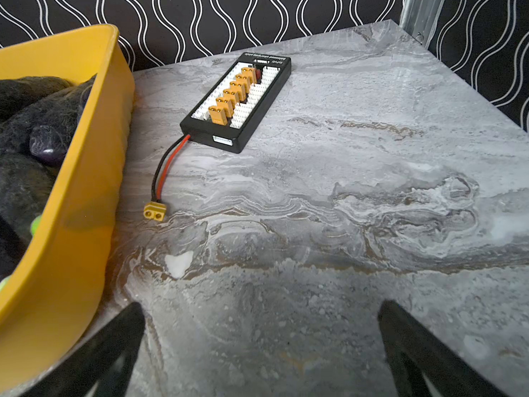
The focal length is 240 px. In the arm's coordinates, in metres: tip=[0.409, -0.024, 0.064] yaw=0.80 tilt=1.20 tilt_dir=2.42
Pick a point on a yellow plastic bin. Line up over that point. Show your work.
Yellow plastic bin: at (29, 325)
Spot straight below the gripper: (278, 344)
Offset right in the image: about -0.108 m
Offset up in the image: about -0.001 m
Image right, in the arm's axes = (cos(yaw), sin(yaw)) = (cos(0.80), sin(0.80)) = (0.697, 0.717)
Image up, in the arm's axes = (-sin(yaw), cos(yaw)) = (-0.717, 0.697)
Move = offset right * image right + offset up * image up = -0.108 * (0.697, 0.717) + (-0.001) * (-0.717, 0.697) = (-0.075, -0.078) m
Target = tip + move = (0.409, -0.024) + (-0.075, -0.078) = (0.334, -0.102) m
Length of the move = sqrt((-0.075)^2 + (-0.078)^2) = 0.108 m
Lined up to begin with (within 0.02 m)? 0.108 >= 0.02, so no
